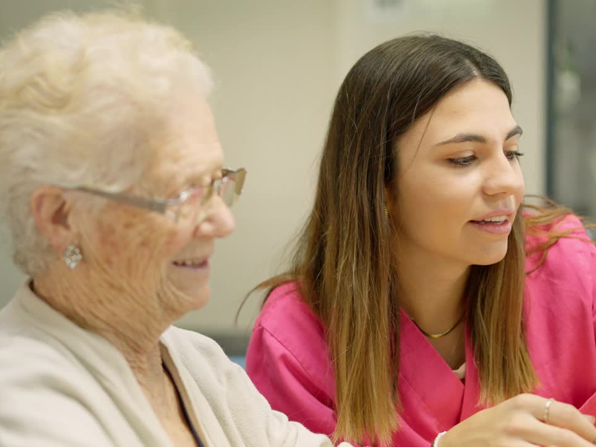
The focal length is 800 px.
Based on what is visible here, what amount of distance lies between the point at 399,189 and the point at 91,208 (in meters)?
0.73

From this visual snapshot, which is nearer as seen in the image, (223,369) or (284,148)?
(223,369)

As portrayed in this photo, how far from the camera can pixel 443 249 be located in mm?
1468

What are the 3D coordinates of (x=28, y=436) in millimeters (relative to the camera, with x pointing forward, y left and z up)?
(815, 274, -217)

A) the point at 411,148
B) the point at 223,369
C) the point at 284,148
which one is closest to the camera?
the point at 223,369

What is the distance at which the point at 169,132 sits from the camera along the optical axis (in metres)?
0.95

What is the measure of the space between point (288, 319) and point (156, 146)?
2.27 feet

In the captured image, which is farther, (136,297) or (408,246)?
(408,246)

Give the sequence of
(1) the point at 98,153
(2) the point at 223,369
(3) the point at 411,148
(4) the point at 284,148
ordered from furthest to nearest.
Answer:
(4) the point at 284,148, (3) the point at 411,148, (2) the point at 223,369, (1) the point at 98,153

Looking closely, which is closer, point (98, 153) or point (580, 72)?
point (98, 153)

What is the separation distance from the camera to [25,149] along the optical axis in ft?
2.93

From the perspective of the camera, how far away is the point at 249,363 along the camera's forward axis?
1.56m

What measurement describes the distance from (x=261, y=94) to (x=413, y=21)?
73cm

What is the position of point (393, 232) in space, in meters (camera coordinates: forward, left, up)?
(1.56, -0.19, -0.02)

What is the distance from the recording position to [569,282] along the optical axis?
159cm

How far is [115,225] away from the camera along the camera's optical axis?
3.08 ft

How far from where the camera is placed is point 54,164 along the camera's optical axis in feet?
2.94

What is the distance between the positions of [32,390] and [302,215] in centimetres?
278

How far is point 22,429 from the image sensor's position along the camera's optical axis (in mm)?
818

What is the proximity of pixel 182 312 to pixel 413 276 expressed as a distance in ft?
2.27

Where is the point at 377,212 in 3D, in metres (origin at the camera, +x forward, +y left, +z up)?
(1.51, -0.15, 0.02)

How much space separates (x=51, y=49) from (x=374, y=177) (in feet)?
2.42

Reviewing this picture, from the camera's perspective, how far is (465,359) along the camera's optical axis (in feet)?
5.29
